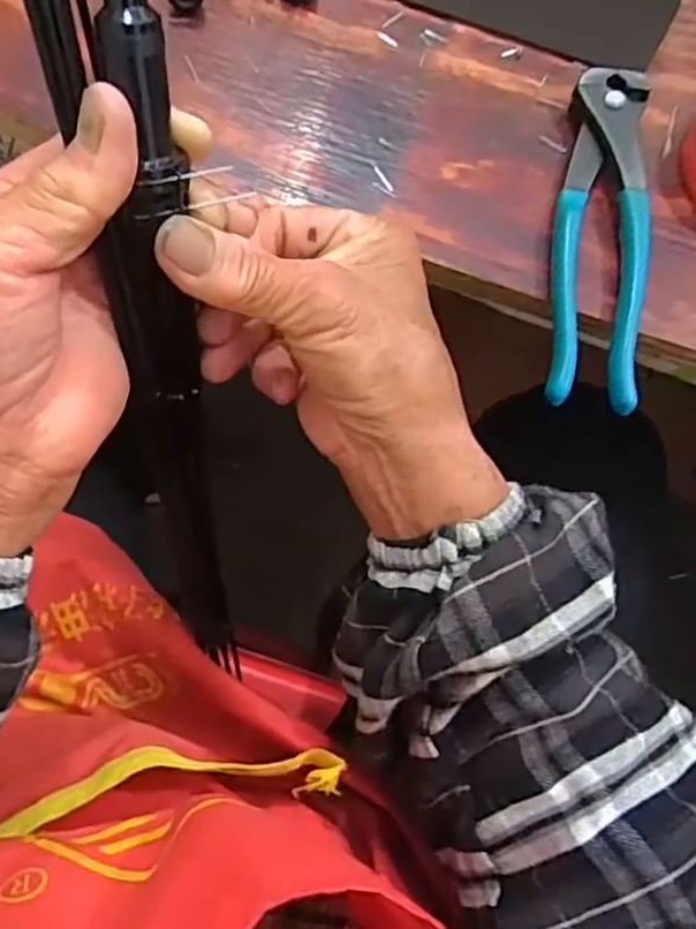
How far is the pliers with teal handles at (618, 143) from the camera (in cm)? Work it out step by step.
Endpoints: (643, 73), (616, 412)
Physical span ≈ 15.3 cm
Span in the image = √((643 − 616)² + (412 − 73)²) = 340 px
Focal length ≈ 730 px
Distance from the camera = focal length × physical span / span in the image = 730 × 15.3 / 340 = 32.9 cm
